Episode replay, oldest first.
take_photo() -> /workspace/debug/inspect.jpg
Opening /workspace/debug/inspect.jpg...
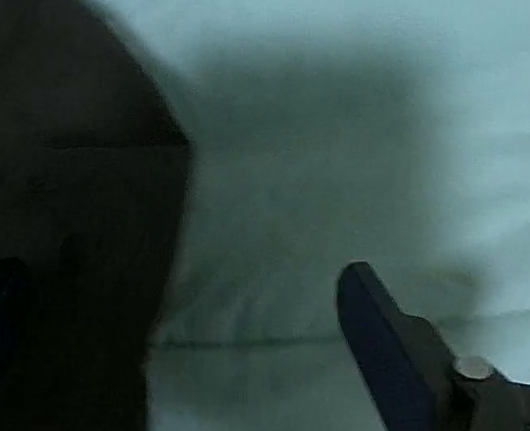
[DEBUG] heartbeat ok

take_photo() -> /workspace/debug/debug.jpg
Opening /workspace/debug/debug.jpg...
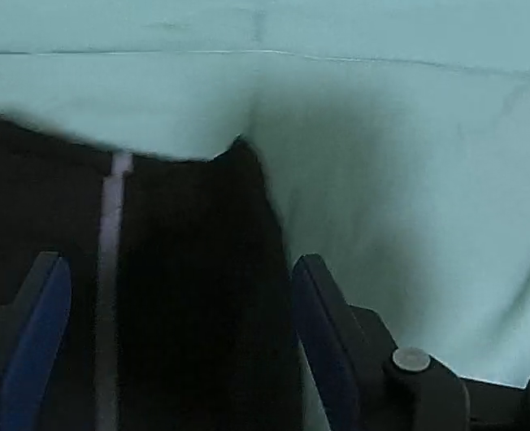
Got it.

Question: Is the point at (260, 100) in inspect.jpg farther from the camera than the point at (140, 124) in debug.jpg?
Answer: no

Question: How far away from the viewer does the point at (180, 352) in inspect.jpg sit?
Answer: 7.4 inches

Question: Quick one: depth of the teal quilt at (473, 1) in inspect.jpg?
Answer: 7.6 inches

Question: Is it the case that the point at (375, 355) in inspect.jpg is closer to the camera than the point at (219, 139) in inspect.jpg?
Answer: yes

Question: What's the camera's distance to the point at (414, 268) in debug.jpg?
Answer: 10.5 inches

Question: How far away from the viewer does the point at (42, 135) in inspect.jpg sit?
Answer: 6.3 inches

